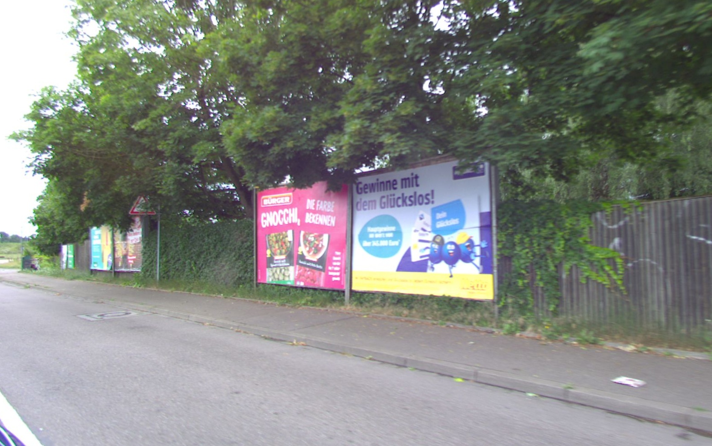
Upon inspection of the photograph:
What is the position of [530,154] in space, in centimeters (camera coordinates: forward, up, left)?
(599, 89, -234)

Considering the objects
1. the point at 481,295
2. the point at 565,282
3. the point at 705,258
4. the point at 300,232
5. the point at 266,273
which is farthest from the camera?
the point at 266,273

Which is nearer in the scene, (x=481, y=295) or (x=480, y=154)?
(x=480, y=154)

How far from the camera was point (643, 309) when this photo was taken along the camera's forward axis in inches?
238

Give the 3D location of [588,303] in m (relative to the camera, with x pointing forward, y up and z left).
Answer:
(6.64, -1.17, -3.49)

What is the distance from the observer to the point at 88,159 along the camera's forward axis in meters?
16.1

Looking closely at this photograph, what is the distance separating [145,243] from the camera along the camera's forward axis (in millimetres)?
18381

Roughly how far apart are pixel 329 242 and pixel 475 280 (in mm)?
4038

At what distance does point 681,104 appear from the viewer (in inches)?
278

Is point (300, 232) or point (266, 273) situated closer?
point (300, 232)

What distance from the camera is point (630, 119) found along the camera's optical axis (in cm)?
811

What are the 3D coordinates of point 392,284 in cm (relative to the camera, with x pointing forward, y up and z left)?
(941, -125, -76)

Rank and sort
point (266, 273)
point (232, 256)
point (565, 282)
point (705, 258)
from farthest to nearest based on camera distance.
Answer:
point (232, 256) → point (266, 273) → point (565, 282) → point (705, 258)

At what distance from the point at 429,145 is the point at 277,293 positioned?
21.1 feet

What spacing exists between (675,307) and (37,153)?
18.0m

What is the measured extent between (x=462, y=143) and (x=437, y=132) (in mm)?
429

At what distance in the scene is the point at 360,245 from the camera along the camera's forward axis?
1017 centimetres

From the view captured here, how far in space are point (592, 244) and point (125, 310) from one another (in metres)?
11.1

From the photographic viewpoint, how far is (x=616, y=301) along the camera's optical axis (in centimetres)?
640

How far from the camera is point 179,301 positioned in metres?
12.9

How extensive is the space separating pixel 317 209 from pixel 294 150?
3286 mm

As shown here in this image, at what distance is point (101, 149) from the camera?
46.5 ft
